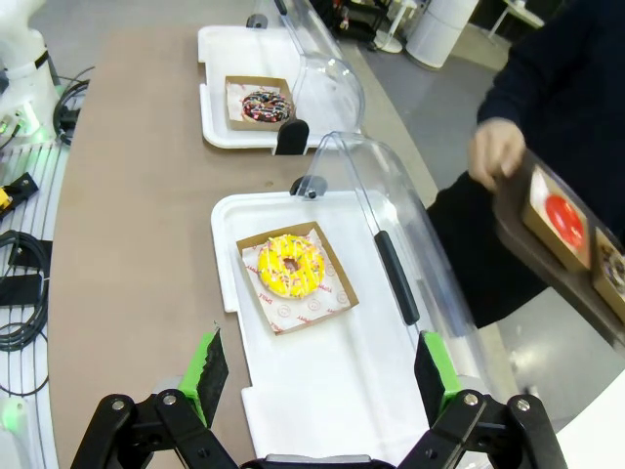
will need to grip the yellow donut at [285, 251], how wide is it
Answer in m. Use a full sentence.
The span of the yellow donut at [285, 251] from edge to edge is 0.093 meters.
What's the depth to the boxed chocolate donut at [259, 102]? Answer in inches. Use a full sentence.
The boxed chocolate donut at [259, 102] sits 24.7 inches from the camera.
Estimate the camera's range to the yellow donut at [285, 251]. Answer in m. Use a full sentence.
The yellow donut at [285, 251] appears at a camera distance of 0.489 meters.
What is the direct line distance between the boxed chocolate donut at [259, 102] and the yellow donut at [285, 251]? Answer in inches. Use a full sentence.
As the crow flies, the boxed chocolate donut at [259, 102] to the yellow donut at [285, 251] is 12.5 inches.
